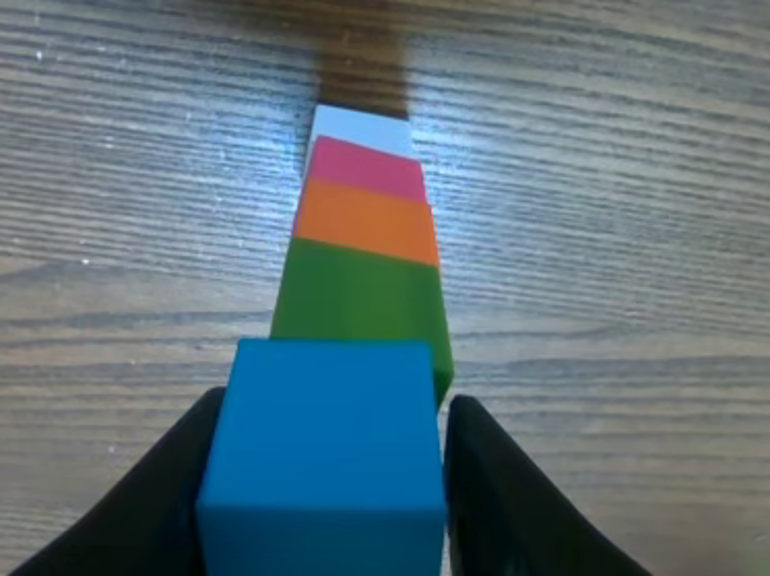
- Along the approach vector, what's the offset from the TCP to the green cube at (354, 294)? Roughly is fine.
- 17 mm
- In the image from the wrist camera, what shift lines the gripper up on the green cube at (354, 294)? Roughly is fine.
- 2 mm to the right, 12 mm up
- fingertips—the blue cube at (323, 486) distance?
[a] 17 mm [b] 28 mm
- b
